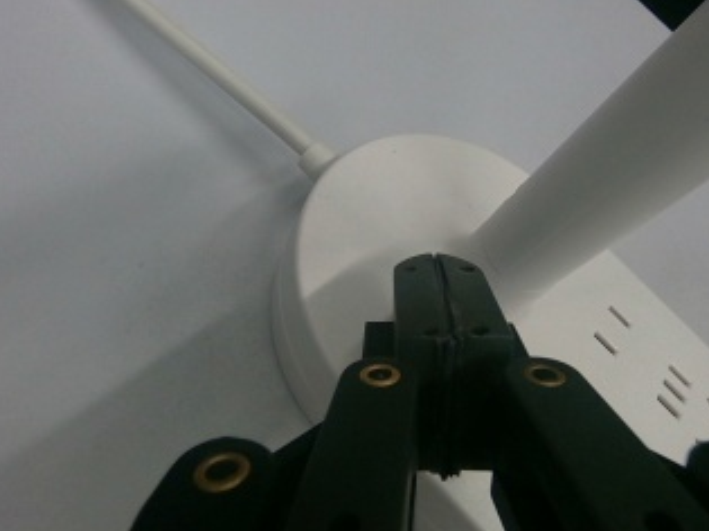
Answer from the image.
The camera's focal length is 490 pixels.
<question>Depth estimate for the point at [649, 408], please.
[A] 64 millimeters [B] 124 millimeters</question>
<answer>B</answer>
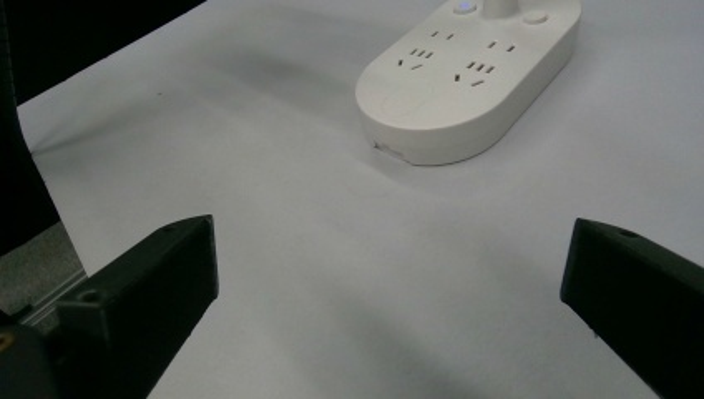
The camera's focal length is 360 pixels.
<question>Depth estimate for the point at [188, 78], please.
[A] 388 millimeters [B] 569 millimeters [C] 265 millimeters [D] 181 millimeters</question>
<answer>A</answer>
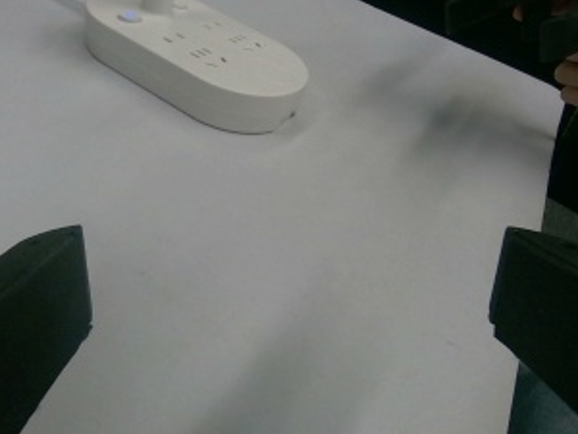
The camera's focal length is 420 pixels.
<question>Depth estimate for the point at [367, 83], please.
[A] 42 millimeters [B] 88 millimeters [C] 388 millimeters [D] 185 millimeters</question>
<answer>C</answer>
